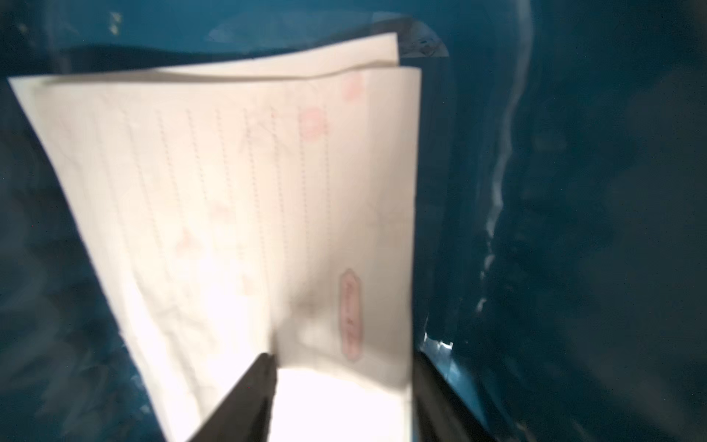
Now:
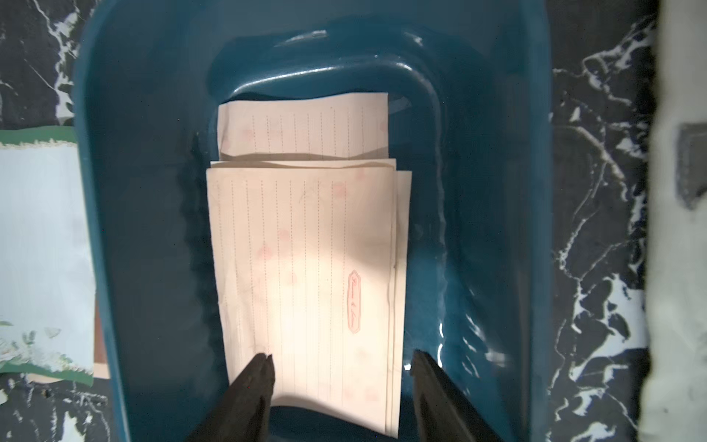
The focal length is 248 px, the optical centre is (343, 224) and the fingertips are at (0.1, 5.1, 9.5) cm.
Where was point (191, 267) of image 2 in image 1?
[46, 291]
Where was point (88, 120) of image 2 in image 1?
out of view
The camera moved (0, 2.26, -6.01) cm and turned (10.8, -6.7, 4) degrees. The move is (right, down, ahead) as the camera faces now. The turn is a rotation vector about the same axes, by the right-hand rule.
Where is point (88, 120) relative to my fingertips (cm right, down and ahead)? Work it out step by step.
In image 1: out of view, so can't triangulate
Depth by eye ~ 9.6 cm
Right of the camera ~ -9.9 cm
Down from the camera ~ -3.8 cm
Offset = (right, down, depth) - fingertips = (-9.9, -3.8, 9.6) - (0.1, 5.1, 9.5) = (-10.0, -8.9, 0.1) cm
If I closed now, would that point be between the fingertips? no
